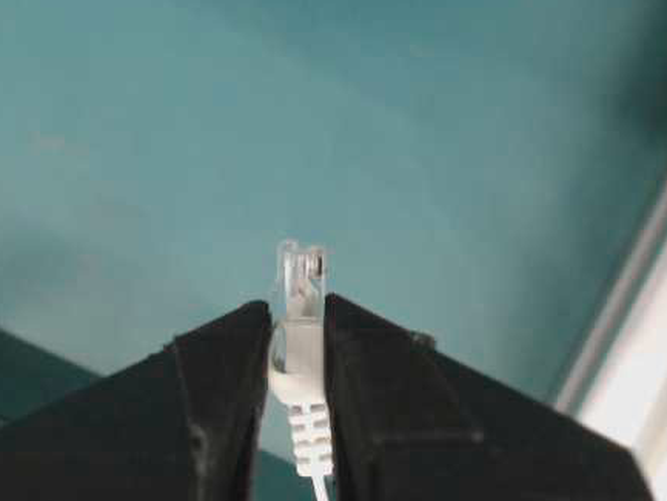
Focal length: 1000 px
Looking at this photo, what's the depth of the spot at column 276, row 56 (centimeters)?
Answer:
22.5 cm.
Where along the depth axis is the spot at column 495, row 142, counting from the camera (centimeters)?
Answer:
22.3 cm.
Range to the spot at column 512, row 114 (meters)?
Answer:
0.221 m.
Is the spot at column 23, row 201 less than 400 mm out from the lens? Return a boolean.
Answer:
True
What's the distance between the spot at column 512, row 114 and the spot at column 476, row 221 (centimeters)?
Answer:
2.4 cm.
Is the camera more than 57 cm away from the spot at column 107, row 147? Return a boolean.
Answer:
False
